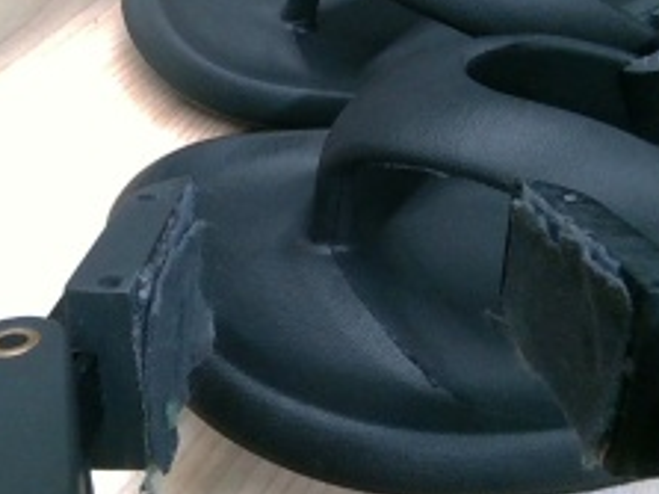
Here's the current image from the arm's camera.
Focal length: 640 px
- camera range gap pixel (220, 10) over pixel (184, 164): 4.5cm
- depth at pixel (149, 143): 19.5cm
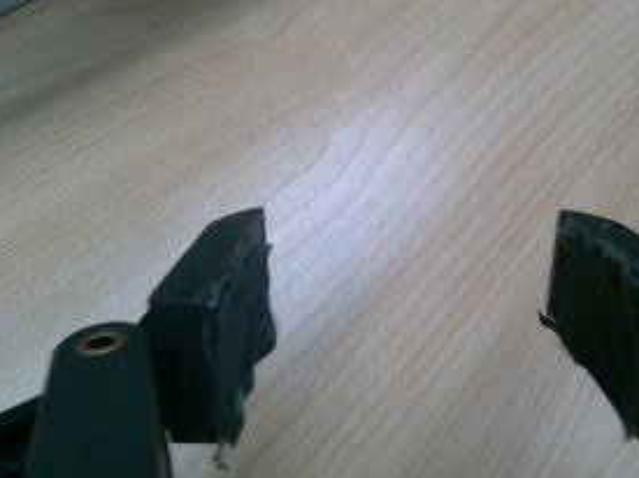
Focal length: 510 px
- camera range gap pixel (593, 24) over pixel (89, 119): 5.6cm
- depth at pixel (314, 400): 14.5cm
